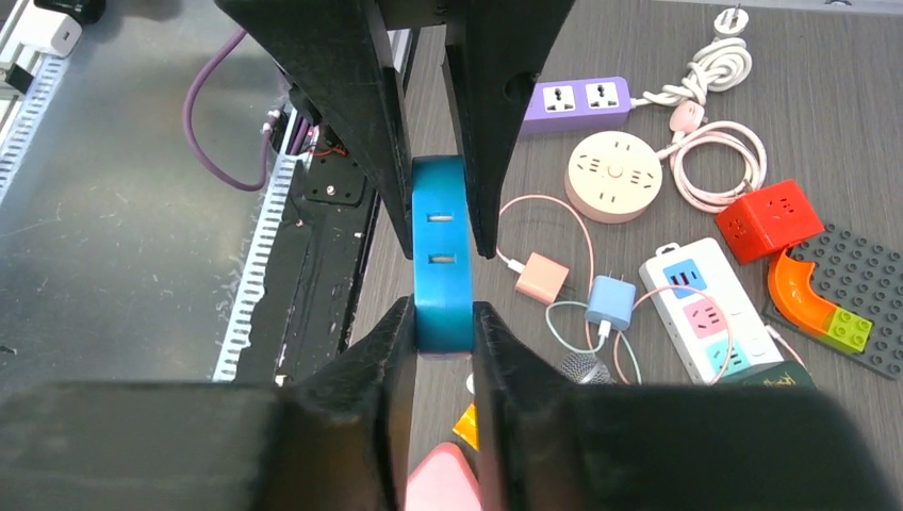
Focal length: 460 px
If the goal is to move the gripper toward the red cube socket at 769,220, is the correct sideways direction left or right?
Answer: right
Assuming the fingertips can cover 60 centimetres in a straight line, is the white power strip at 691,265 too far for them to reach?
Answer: nope
